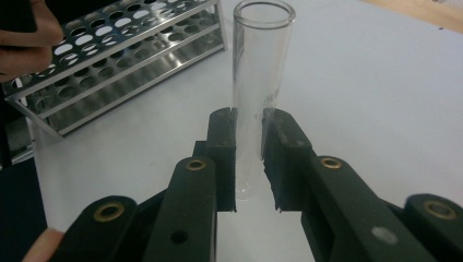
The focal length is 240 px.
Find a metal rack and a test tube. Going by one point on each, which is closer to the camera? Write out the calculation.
Metal rack: pixel (143, 52), depth ≈ 28.3 cm
Test tube: pixel (256, 95), depth ≈ 7.7 cm
Depths: 7.7 < 28.3
Answer: test tube
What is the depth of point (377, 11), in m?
0.346
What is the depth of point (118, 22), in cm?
27.6
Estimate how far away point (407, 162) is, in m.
0.207
